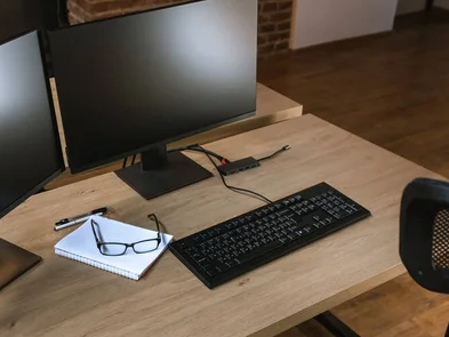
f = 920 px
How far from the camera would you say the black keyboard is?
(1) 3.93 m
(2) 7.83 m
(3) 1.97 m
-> (3) 1.97 m
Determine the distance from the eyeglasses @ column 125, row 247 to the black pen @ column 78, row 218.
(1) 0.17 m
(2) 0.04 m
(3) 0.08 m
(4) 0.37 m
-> (1) 0.17 m
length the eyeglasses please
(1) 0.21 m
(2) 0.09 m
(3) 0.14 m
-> (3) 0.14 m
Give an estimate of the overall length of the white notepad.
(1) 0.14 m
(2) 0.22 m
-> (2) 0.22 m
